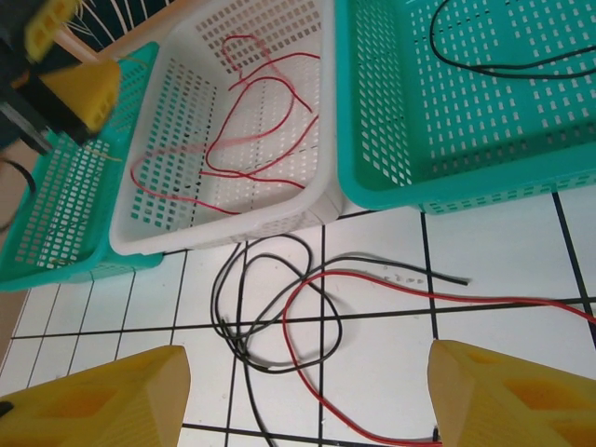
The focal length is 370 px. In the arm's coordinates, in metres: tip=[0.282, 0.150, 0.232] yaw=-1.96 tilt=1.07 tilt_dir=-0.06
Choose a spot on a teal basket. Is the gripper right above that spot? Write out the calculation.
Teal basket: pixel (438, 137)
Spot straight below the gripper: (464, 405)
Error right in the image ≈ 0.029 m, ignoring height (the point only appears left of the landing spot because of the viewpoint)
Error up in the image ≈ 0.228 m
Image right, in the arm's axes = (cos(yaw), sin(yaw)) = (cos(-1.96), sin(-1.96)) = (-0.379, -0.925)
Image up, in the arm's axes = (-sin(yaw), cos(yaw)) = (0.925, -0.379)
Move = error right × image right + error up × image up = 0.029 × (-0.379, -0.925) + 0.228 × (0.925, -0.379) = (0.200, -0.113) m
New position = tip + move = (0.282, 0.150) + (0.200, -0.113) = (0.482, 0.037) m
Distance to move = √(0.200² + (-0.113)²) = 0.230 m
Lined up (within 0.02 m)? 0.230 ≥ 0.02, so no
